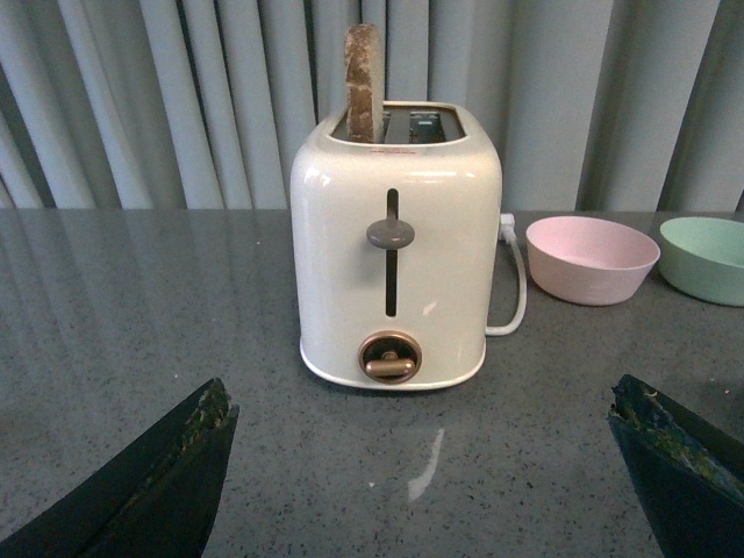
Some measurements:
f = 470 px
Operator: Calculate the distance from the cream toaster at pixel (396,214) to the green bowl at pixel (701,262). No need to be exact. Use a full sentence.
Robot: Taking depth into account, the cream toaster at pixel (396,214) and the green bowl at pixel (701,262) are 0.32 m apart.
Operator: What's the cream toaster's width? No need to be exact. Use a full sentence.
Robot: In reality, the cream toaster is 0.12 m wide.
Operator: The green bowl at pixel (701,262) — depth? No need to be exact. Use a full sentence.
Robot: The green bowl at pixel (701,262) lies at roughly 0.40 m from the camera.
